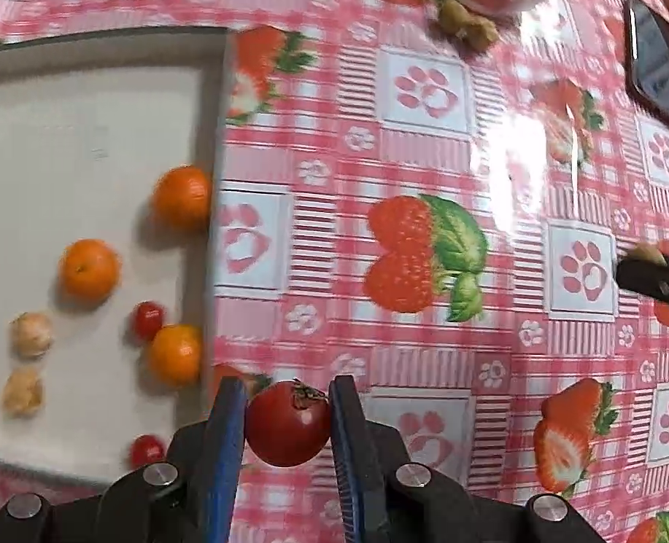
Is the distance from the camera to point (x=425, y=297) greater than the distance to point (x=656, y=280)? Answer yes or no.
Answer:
Yes.
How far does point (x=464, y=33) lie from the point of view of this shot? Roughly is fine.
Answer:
~31 centimetres.
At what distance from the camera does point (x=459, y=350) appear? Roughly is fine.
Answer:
~28 centimetres.
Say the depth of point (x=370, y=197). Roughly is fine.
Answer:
~29 centimetres.
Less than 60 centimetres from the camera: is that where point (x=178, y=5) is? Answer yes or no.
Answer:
Yes.
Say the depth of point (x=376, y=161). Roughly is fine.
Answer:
~29 centimetres.
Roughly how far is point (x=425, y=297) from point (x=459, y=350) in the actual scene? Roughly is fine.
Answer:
~4 centimetres.
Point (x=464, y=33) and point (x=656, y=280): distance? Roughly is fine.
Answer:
~24 centimetres.
